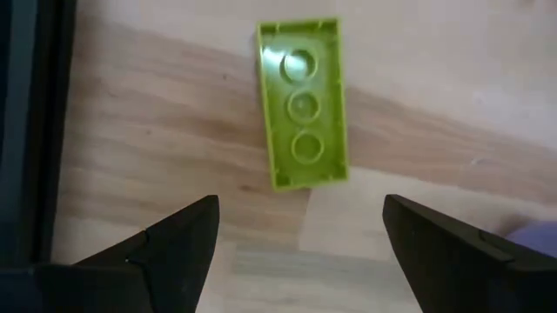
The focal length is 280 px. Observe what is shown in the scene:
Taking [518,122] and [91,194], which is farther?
[518,122]

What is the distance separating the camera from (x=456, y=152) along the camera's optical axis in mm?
135

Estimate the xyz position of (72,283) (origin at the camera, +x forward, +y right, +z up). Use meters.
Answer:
(0.039, -0.029, -0.018)

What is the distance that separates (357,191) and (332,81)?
53 mm

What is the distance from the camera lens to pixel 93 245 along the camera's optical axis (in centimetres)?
11.9

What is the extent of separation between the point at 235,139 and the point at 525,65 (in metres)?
0.141

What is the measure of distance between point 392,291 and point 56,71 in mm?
177

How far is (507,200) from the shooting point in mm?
144

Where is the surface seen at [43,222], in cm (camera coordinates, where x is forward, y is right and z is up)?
(11.0, -9.3, -2.5)

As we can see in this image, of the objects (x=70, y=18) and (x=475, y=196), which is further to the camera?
(x=475, y=196)

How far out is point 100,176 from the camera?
11.5cm

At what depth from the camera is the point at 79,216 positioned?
116mm

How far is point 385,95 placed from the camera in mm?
126

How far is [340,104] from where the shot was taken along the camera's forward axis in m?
0.112

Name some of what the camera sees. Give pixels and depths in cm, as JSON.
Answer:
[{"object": "lime-green brick", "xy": [303, 104], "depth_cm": 11.2}]

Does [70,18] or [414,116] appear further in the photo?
[414,116]

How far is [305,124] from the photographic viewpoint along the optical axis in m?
0.113

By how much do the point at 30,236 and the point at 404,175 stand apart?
0.522ft
